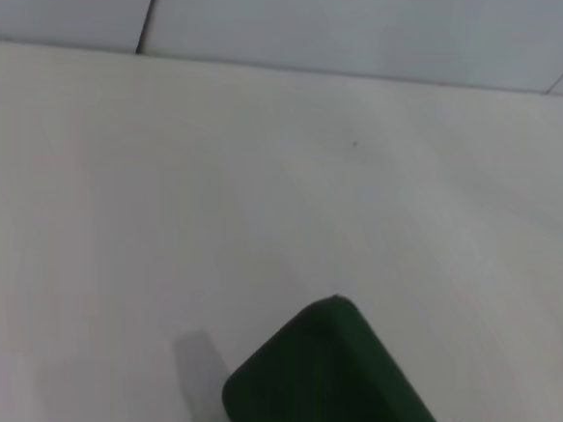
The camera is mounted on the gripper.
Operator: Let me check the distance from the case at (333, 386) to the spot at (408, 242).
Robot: approximately 0.181 m
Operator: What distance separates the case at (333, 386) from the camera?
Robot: approximately 0.189 m
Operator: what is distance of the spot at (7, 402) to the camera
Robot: approximately 0.208 m
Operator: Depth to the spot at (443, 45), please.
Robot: approximately 0.457 m
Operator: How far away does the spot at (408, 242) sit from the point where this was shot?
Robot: approximately 0.355 m
